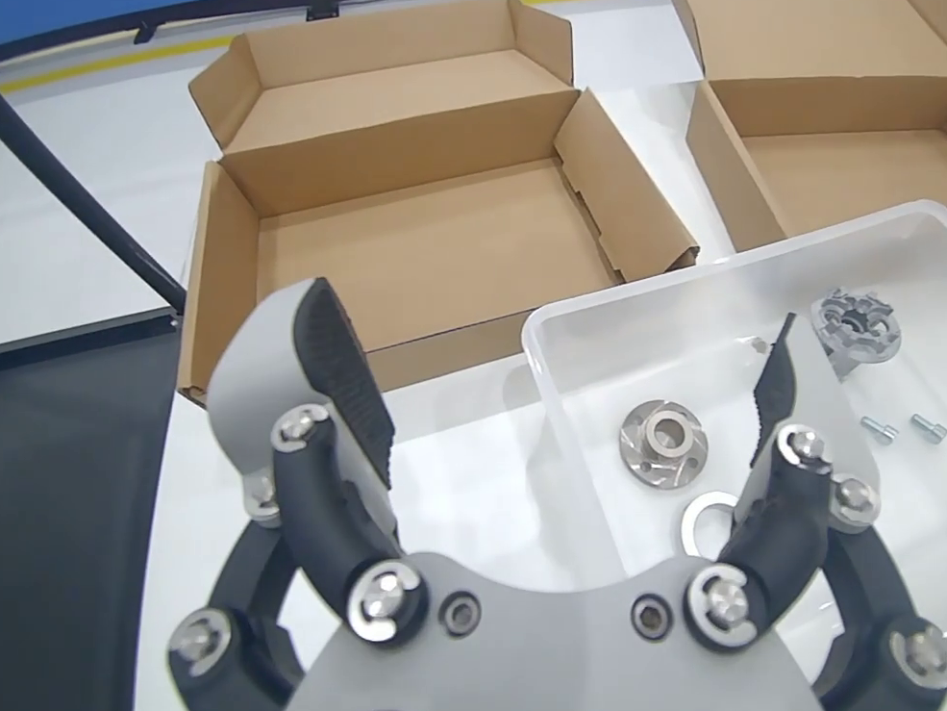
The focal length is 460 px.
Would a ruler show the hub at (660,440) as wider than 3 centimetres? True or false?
True
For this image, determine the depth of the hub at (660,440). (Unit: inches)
From the viewpoint of this photo, the hub at (660,440) is 12.0 inches away.
